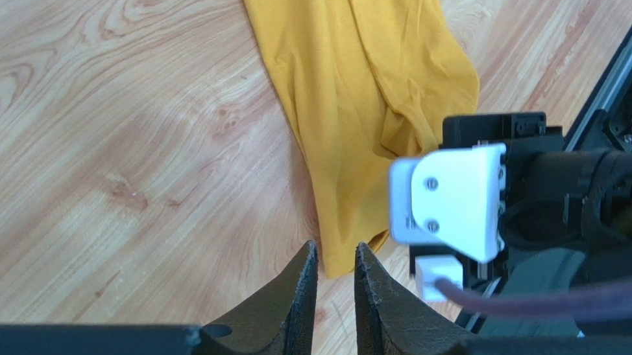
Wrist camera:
Next, the distance between point (332,338) and point (583,70). Report lengths in centimeters. No need to be exact.

45 centimetres.

I'd like the distance from the camera to point (446,93). Report lengths in centimeters. No need to be exact.

39 centimetres.

Quick one: depth of point (583,70) (centimeters)? No need to be exact.

51 centimetres.

please estimate depth for point (46,14)
Report lengths in centimeters. No need to be exact.

30 centimetres.

